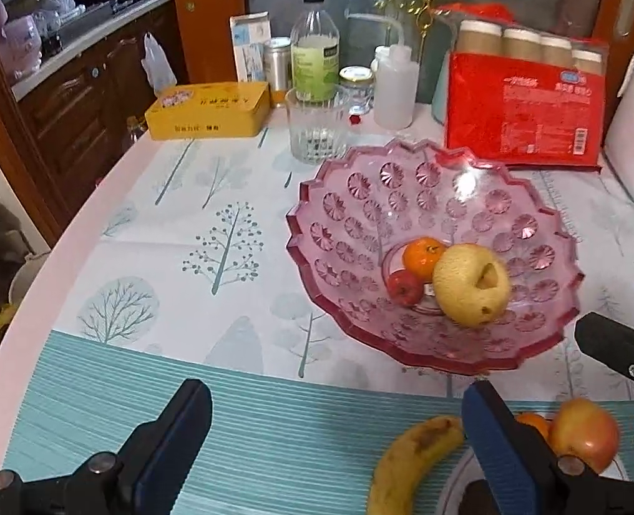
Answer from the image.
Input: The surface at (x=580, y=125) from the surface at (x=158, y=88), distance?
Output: It comes to 174.3 centimetres.
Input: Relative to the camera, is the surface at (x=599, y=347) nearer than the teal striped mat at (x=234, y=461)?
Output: yes
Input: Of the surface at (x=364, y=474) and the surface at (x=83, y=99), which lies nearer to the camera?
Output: It's the surface at (x=364, y=474).
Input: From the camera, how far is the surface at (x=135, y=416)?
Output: Somewhere near 28.6 centimetres.
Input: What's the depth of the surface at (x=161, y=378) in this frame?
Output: The surface at (x=161, y=378) sits about 31.0 centimetres away.
